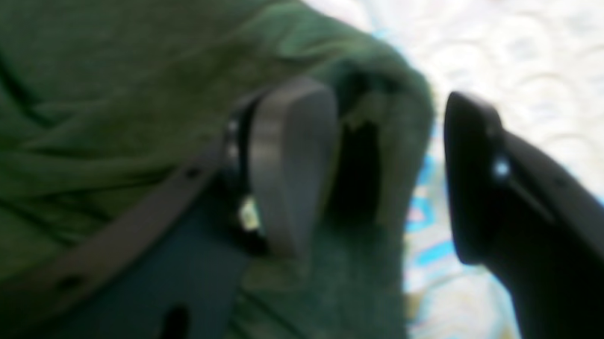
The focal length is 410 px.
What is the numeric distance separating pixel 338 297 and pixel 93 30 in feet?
0.520

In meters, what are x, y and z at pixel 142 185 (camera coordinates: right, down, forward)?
(-0.061, 0.006, 0.175)

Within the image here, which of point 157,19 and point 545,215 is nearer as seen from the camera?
point 545,215

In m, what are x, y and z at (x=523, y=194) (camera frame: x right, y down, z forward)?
(0.042, 0.005, 0.072)

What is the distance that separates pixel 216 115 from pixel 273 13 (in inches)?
1.84

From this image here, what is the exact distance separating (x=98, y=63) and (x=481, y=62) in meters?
0.165

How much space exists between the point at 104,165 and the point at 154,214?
4.39 inches

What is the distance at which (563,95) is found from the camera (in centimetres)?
15.6

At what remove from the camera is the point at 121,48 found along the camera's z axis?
188mm

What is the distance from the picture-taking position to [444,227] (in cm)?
17.8

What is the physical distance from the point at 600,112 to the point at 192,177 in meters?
0.164

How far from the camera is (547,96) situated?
157 millimetres

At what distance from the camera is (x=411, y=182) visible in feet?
0.541

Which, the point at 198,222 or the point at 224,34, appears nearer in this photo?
the point at 198,222

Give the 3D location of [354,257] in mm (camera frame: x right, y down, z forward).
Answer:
(24, 39, 184)

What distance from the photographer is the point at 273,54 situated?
15.8 cm

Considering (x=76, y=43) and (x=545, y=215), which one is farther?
(x=76, y=43)

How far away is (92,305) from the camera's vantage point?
59 mm

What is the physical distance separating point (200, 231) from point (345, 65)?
99mm

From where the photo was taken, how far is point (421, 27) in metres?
0.164

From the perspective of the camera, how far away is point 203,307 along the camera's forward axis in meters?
0.086
